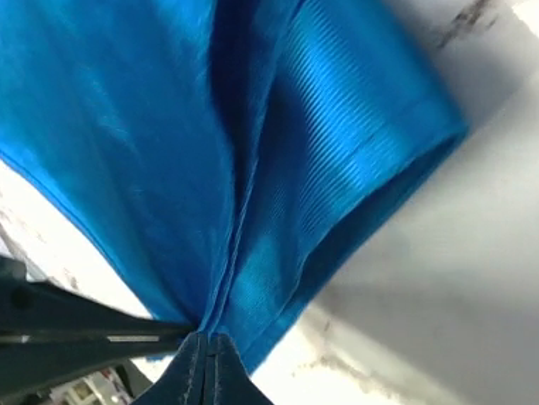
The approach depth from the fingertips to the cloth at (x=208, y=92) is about 0.9 inches.
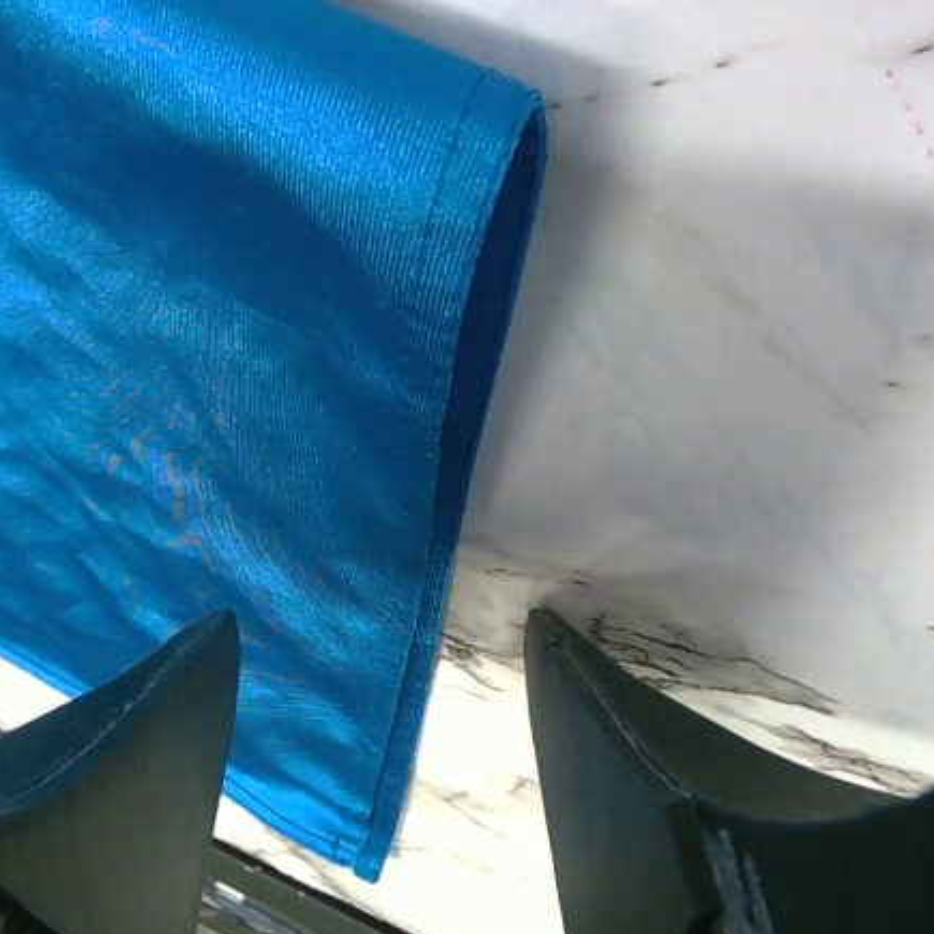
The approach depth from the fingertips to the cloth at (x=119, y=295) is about 1.4 inches.
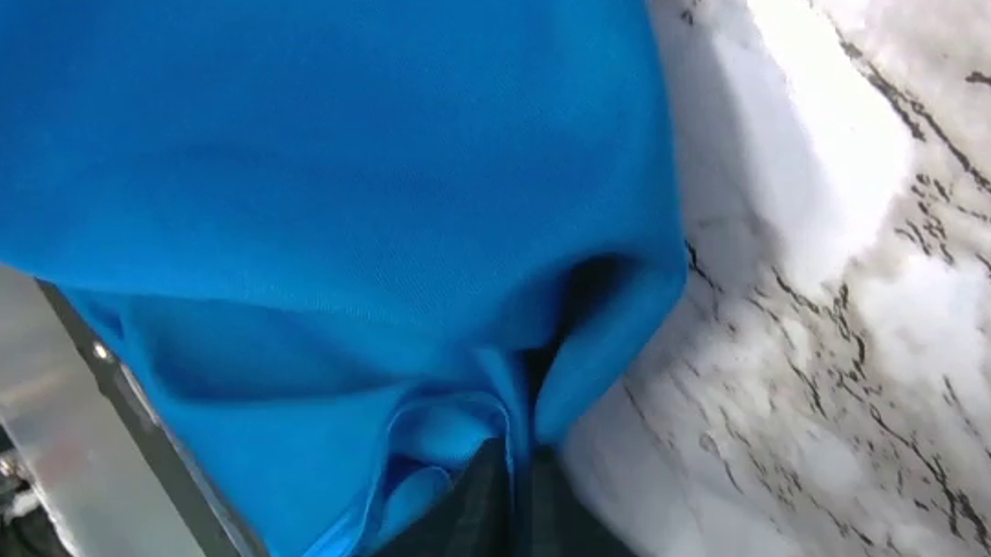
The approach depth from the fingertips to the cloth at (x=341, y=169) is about 1.5 inches.
